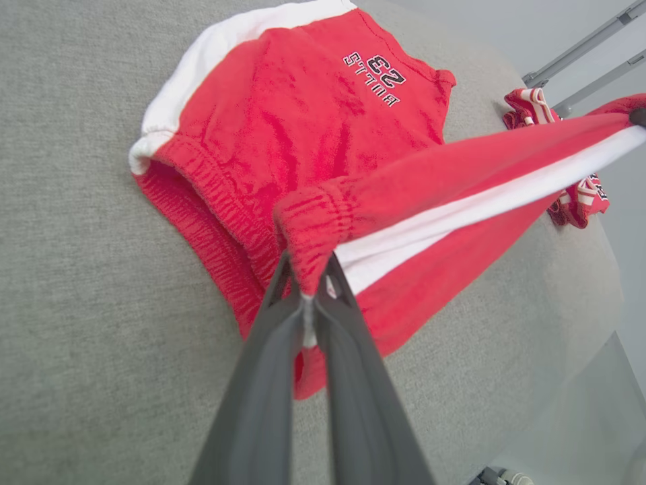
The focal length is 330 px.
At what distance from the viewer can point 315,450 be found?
17.0 centimetres

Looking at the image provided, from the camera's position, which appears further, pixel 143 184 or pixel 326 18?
pixel 326 18

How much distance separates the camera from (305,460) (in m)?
0.166

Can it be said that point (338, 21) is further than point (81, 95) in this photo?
Yes

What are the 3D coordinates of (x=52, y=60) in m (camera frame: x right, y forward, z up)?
(-0.140, 0.158, 0.094)

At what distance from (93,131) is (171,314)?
0.324ft

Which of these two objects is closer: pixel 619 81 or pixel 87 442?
pixel 87 442

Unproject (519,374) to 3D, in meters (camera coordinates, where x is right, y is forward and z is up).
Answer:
(0.161, 0.272, -0.108)

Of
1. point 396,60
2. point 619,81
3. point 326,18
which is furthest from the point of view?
point 619,81

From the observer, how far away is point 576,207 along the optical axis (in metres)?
0.368

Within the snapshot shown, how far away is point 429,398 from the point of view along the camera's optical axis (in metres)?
0.216

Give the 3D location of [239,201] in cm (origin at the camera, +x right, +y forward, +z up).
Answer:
(-4.2, 16.4, 2.1)

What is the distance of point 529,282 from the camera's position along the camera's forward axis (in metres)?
0.315

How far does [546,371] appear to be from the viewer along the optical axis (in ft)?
0.968

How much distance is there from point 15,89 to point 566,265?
1.611ft

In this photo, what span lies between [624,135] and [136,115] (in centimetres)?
31.8

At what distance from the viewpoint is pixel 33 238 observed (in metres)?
0.132

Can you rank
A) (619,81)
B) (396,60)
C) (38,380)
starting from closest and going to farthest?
(38,380), (396,60), (619,81)

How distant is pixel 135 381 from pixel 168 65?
175 mm

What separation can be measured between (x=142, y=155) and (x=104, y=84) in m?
0.057

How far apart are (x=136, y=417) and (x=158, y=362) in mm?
23

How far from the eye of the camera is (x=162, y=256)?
156 millimetres

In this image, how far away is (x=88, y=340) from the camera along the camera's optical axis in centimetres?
13.3
